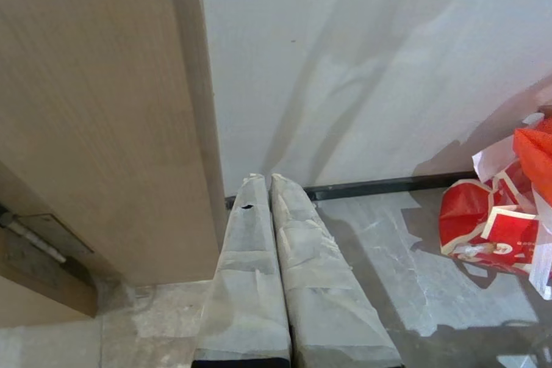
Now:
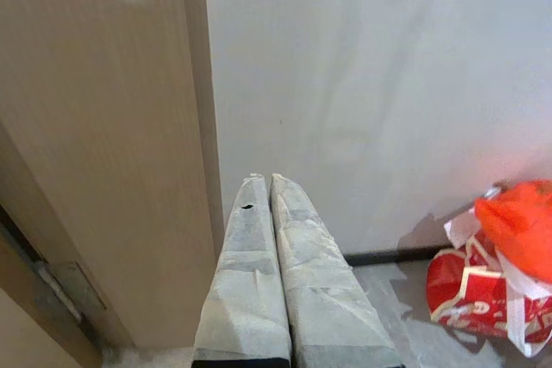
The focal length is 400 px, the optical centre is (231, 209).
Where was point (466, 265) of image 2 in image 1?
[490, 200]
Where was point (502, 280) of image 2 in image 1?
[534, 222]
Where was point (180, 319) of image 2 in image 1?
[175, 260]
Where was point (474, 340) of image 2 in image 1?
[484, 274]
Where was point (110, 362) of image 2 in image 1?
[105, 297]
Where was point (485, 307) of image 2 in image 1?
[507, 248]
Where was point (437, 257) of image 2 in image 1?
[455, 186]
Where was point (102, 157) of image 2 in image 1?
[54, 105]
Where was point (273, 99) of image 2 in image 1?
[283, 7]
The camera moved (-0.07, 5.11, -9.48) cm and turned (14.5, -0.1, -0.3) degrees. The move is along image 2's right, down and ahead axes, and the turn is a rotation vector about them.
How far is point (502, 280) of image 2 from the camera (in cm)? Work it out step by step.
Match in image 1: (534, 222)
Lens distortion: small
With the camera's turn undone = (534, 222) rotated by (-14.5, 0.1, 0.3) degrees = (548, 328)
Parallax in y = 328 - 280 = 48 px
Pixels from centre = 328 - 209 = 119 px
Depth = (focal length · move down - pixels from centre · move ahead) / parallax = (400 · 5.11 - 119 · (-9.48)) / 48 = (2044 - (-1128.12)) / 48 = 3172.12 / 48 = 66.1 cm
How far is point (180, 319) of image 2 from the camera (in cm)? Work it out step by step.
Match in image 1: (175, 260)
Lens distortion: small
With the camera's turn undone = (175, 260) rotated by (-14.5, 0.1, 0.3) degrees = (171, 368)
Parallax in y = 368 - 319 = 49 px
Pixels from centre = 368 - 209 = 159 px
Depth = (focal length · move down - pixels from centre · move ahead) / parallax = (400 · 5.11 - 159 · (-9.48)) / 49 = (2044 - (-1507.32)) / 49 = 3551.32 / 49 = 72.5 cm
